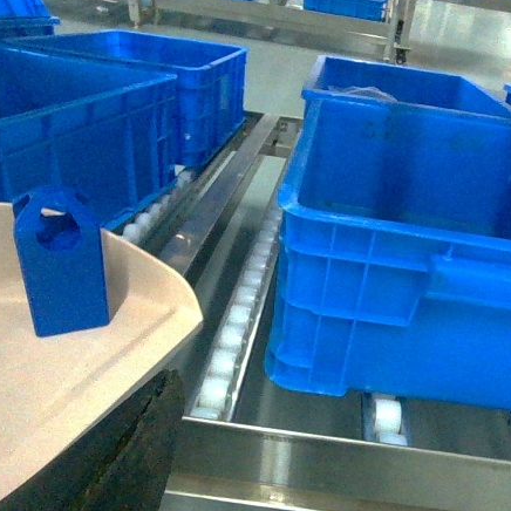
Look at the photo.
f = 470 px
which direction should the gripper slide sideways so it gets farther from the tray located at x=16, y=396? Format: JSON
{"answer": "right"}
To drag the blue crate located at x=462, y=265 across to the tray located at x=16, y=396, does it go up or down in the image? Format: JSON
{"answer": "down"}
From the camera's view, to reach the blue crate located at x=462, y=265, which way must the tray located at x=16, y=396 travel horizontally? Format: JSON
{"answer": "right"}
